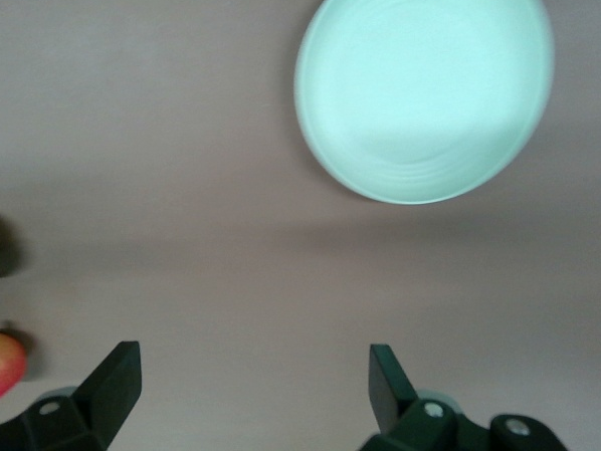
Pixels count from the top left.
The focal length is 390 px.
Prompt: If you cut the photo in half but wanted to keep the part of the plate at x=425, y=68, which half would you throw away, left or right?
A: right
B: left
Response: B

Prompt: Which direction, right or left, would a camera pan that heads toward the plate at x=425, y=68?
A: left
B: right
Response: B

